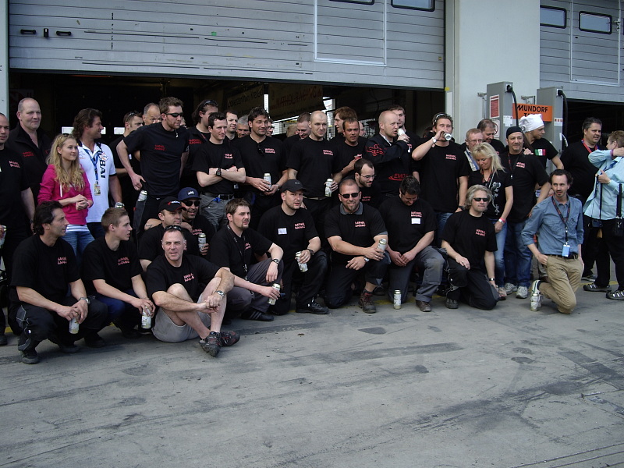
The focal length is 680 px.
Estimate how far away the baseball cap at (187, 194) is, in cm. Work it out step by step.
Opposite edges: (177, 197), (199, 194)
Real size across the view: about 18.2 cm
Size in pixels = sqrt((199 - 177)^2 + (197 - 194)^2) = 22 px
Depth = focal length * real size / size in pixels = 680 * 18.2 / 22 = 562.5 cm
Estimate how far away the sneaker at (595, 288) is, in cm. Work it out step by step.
Opposite edges: (583, 287), (610, 288)
Real size across the view: about 29.7 cm
Size in pixels = sqrt((610 - 583)^2 + (288 - 287)^2) = 27 px
Depth = focal length * real size / size in pixels = 680 * 29.7 / 27 = 748.0 cm
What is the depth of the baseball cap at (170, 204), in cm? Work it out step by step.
Opposite edges: (158, 208), (182, 207)
Real size across the view: about 19.1 cm
Size in pixels = sqrt((182 - 158)^2 + (208 - 207)^2) = 24 px
Depth = focal length * real size / size in pixels = 680 * 19.1 / 24 = 541.2 cm
